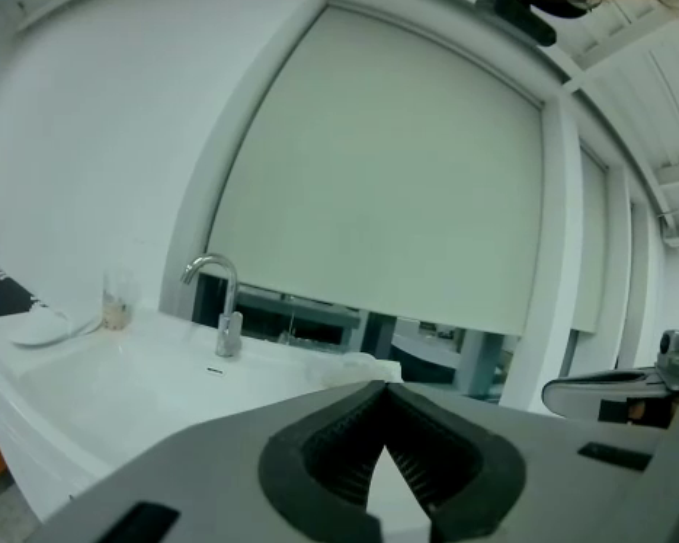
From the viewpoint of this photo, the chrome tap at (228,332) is 512 mm away.
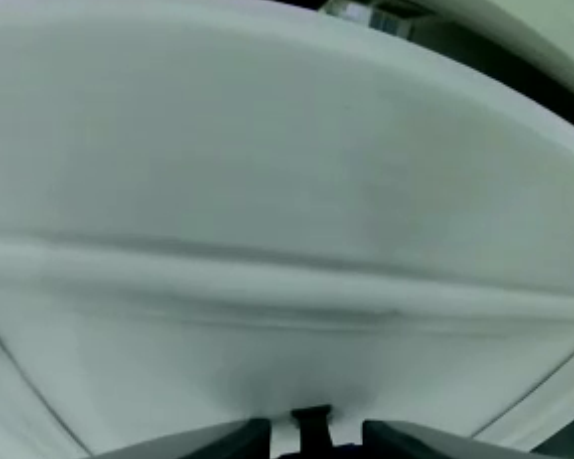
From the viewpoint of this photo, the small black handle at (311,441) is 89 mm away.
